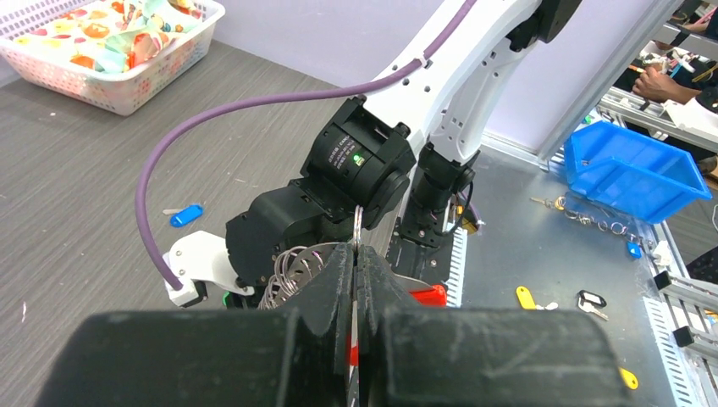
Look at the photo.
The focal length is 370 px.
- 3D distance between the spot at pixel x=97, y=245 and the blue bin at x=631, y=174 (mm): 937
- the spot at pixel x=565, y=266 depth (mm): 651
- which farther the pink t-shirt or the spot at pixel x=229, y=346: Not in frame.
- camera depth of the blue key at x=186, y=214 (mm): 530
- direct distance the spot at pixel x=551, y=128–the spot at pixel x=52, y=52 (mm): 981
